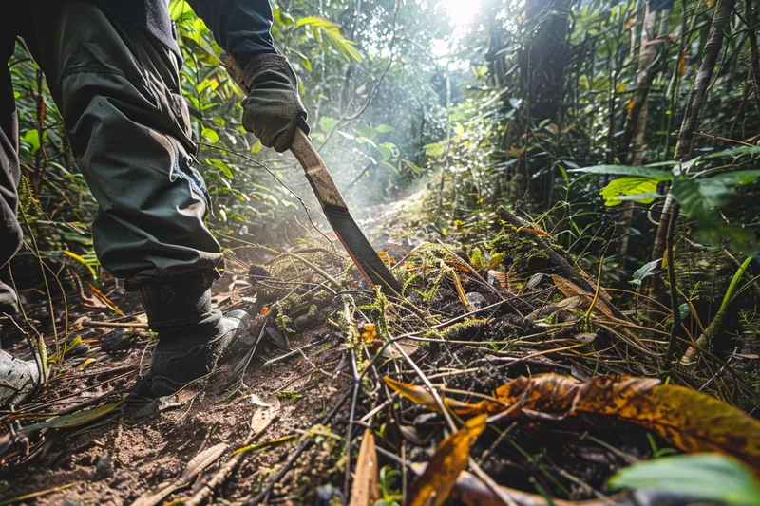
The distance from the camera to the gray work glove is 27.8 inches.
For the machete @ [332, 202] versus the thin stick @ [114, 325], closer to the camera is the machete.
From the lens, the hiking boot @ [186, 332] is about 23.5 inches away.
When point [150, 247] and point [725, 100] are compared by distance to the camera, the closer is point [150, 247].
